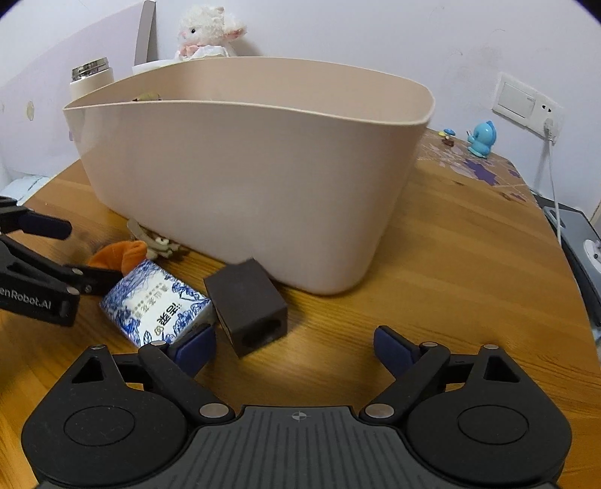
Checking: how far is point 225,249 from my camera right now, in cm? 17.6 cm
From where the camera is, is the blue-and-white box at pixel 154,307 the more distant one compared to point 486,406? Yes
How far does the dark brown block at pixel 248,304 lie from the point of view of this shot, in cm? 14.0 cm
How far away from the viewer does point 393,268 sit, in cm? 20.8 cm
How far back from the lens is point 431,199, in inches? 11.2 in
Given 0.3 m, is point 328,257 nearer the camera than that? Yes
